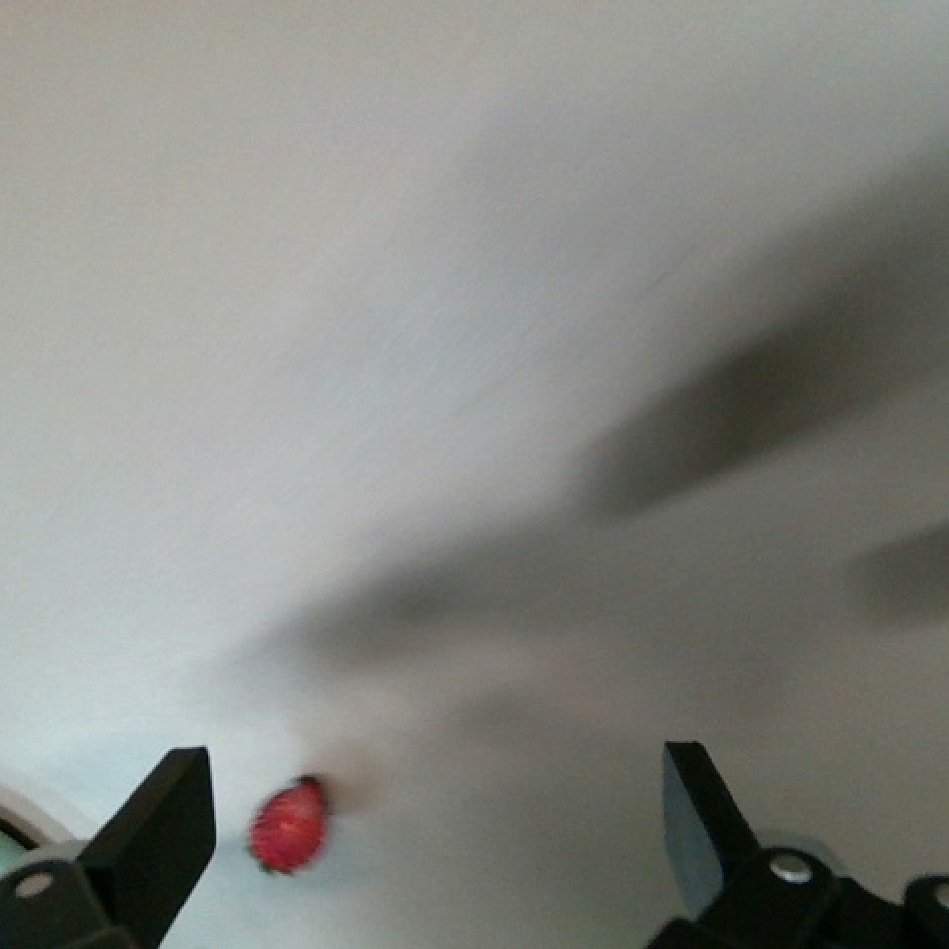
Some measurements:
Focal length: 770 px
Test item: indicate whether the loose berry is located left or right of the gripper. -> Should be left.
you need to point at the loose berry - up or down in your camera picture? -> Down, as the camera sees it.
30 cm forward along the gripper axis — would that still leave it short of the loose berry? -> no
